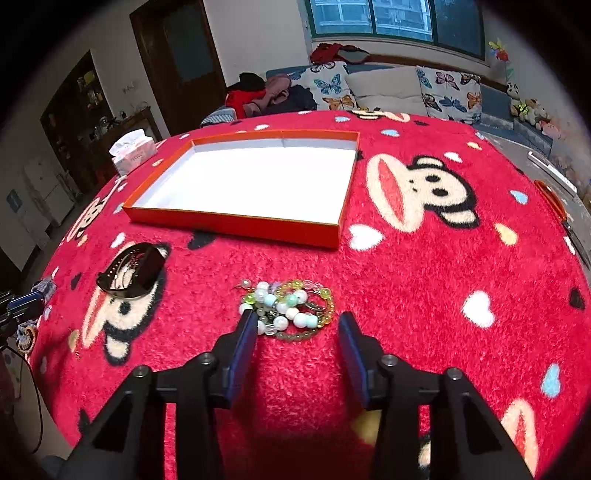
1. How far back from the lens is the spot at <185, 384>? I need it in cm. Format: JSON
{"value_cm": 6.1}
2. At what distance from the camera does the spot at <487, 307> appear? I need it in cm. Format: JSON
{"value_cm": 12.3}
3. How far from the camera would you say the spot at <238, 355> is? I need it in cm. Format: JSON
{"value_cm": 8.2}
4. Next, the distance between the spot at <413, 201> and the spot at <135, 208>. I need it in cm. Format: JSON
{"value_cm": 32.9}
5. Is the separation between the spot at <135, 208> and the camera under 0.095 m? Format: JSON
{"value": false}
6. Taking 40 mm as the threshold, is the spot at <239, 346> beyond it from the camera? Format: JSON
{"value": true}
